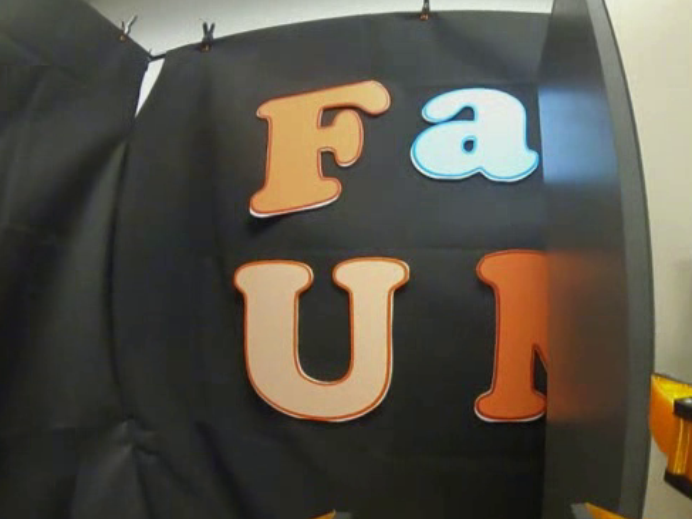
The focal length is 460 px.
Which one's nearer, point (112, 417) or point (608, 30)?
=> point (608, 30)
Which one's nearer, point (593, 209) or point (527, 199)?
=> point (593, 209)
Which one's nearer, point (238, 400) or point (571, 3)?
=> point (571, 3)
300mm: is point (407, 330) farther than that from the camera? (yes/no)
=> yes
